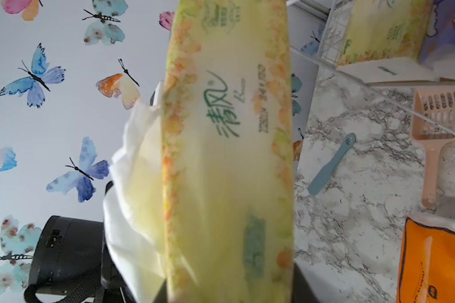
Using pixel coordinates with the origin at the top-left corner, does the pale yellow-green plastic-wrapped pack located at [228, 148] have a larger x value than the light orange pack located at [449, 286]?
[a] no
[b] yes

[a]

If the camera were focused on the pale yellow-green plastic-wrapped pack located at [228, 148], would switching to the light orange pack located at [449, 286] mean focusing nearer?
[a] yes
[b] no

[b]

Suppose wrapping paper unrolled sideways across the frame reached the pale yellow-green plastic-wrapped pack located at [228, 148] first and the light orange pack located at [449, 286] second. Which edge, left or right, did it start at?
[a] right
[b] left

[b]

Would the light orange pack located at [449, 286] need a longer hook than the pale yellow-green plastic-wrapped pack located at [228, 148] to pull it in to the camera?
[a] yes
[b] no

[a]

